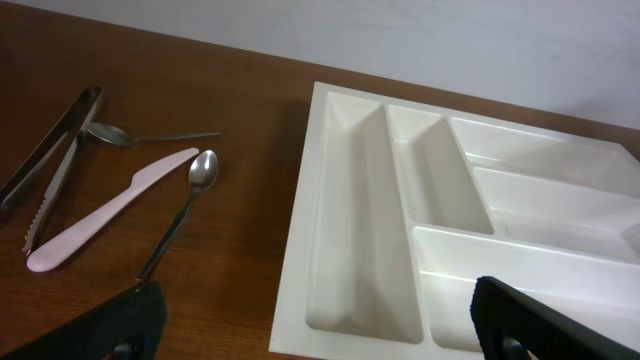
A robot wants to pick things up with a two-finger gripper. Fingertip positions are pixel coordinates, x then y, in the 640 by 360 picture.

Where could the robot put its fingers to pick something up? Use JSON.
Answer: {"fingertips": [[185, 166], [223, 183]]}

